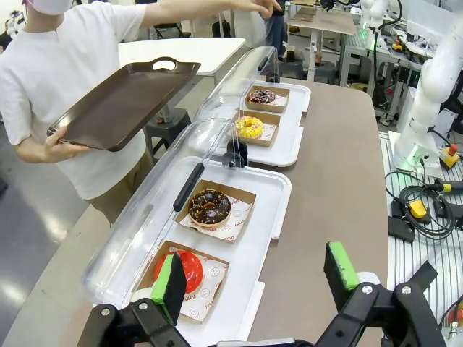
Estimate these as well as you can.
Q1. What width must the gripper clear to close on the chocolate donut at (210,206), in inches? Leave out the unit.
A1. 3.5

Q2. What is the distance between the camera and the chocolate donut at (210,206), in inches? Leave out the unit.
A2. 22.2

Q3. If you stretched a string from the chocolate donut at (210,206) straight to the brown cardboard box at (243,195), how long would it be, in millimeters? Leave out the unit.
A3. 82

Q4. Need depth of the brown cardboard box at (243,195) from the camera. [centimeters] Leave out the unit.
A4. 59.3

